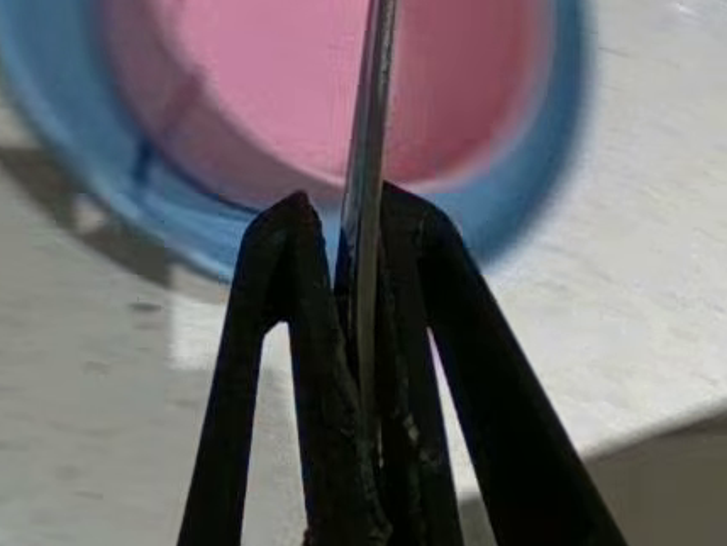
Q: Which of the surface at [660, 304] or the surface at [39, 207] is the shorter distance from the camera?
A: surface at [39, 207]
Q: camera to the surface at [256, 148] distance pls
Measure in centimetres.
A: 27.1
Q: What's the z-distance of the surface at [39, 492] from the camera? Measure in centimetres.
A: 25.1
Q: What's the distance to the surface at [63, 189] from the camera position? Measure in centimetres.
A: 27.4
